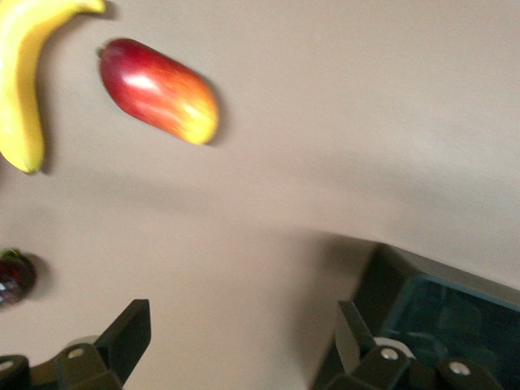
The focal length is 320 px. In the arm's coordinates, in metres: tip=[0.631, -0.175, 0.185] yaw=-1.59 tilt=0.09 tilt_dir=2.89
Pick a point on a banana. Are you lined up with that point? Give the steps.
Banana: pixel (20, 81)
Going straight down, the gripper lands at: (256, 223)
Offset right in the image ≈ -0.226 m
Offset up in the image ≈ 0.153 m
Image right, in the arm's axes = (cos(yaw), sin(yaw)) = (cos(-1.59), sin(-1.59)) = (-0.019, -1.000)
Image up, in the arm's axes = (-sin(yaw), cos(yaw)) = (1.000, -0.019)
Move = offset right · image right + offset up · image up = -0.226 · (-0.019, -1.000) + 0.153 · (1.000, -0.019) = (0.157, 0.223) m
Goal = tip + move = (0.631, -0.175) + (0.157, 0.223) = (0.788, 0.048) m
Length of the move = √(0.157² + 0.223²) = 0.273 m
Lined up (within 0.02 m)? 0.273 ≥ 0.02, so no
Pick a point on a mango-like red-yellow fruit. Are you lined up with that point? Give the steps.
Mango-like red-yellow fruit: pixel (158, 90)
Going straight down, the gripper lands at: (256, 223)
Offset right in the image ≈ -0.080 m
Offset up in the image ≈ 0.135 m
Image right, in the arm's axes = (cos(yaw), sin(yaw)) = (cos(-1.59), sin(-1.59)) = (-0.019, -1.000)
Image up, in the arm's axes = (-sin(yaw), cos(yaw)) = (1.000, -0.019)
Move = offset right · image right + offset up · image up = -0.080 · (-0.019, -1.000) + 0.135 · (1.000, -0.019) = (0.137, 0.077) m
Goal = tip + move = (0.631, -0.175) + (0.137, 0.077) = (0.768, -0.098) m
Length of the move = √(0.137² + 0.077²) = 0.157 m
Lined up (within 0.02 m)? 0.157 ≥ 0.02, so no
